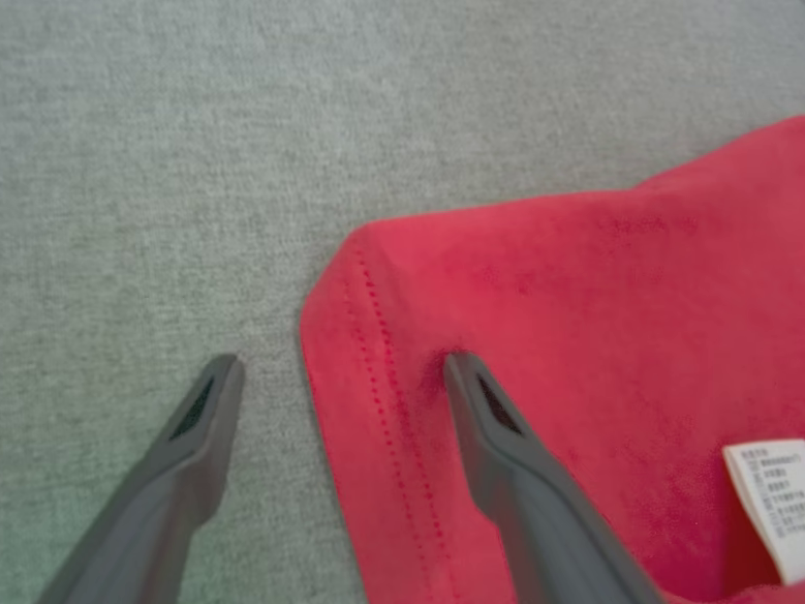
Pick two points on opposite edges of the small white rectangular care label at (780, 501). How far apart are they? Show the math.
Actual size ~ 3.0 cm
Opposite edges: (762, 441), (804, 578)
Size in the image = sqrt((804 - 762)**2 + (578 - 441)**2) = 143 px
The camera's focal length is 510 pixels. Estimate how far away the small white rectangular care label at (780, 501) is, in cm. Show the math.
Distance from the camera = focal length * actual size / size in the image = 510 * 3.0 / 143 = 10.7 cm
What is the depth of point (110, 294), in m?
0.103
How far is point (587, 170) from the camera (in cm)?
14.3
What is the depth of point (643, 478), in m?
0.116
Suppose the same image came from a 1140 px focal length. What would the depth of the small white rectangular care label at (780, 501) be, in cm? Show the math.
Distance from the camera = focal length * actual size / size in the image = 1140 * 3.0 / 143 = 23.9 cm
